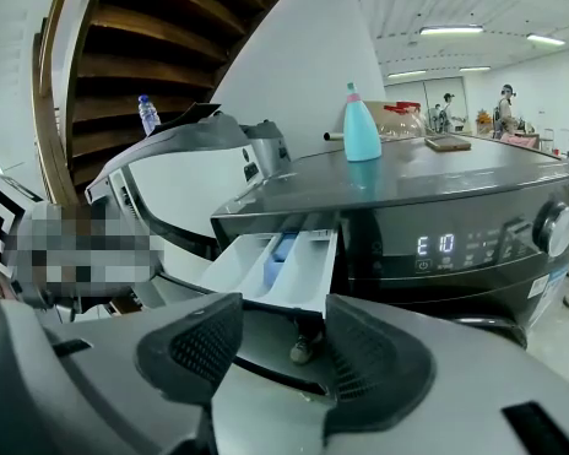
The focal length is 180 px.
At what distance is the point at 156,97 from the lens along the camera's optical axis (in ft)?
3.607

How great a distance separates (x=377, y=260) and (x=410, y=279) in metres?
0.047

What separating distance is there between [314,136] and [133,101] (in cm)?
148.2

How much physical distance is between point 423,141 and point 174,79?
1.606m

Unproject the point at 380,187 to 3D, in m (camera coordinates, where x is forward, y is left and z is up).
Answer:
(0.207, -0.119, 0.048)

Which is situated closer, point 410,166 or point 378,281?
point 378,281

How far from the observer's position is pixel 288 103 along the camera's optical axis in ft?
4.466

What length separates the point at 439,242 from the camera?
162mm

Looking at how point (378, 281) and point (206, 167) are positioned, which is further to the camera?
point (206, 167)

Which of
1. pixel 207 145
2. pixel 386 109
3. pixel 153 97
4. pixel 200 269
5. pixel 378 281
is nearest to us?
pixel 378 281

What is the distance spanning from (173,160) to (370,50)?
183.3 centimetres

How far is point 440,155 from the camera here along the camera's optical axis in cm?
26.6

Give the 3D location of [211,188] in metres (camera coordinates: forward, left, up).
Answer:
(0.499, 0.210, 0.109)

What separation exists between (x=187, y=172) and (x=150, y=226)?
0.711ft

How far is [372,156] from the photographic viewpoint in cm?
35.7

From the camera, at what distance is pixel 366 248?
0.196 metres

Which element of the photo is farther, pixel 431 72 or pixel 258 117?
pixel 431 72

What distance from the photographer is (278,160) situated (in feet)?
4.023

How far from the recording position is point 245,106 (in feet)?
4.711

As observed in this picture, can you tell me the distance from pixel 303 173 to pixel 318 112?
1.302 metres

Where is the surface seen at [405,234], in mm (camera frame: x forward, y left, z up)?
(173, -125, -10)

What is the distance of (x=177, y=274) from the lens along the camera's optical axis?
0.568 m

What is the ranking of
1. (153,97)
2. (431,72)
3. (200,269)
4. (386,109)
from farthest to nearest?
1. (431,72)
2. (153,97)
3. (386,109)
4. (200,269)
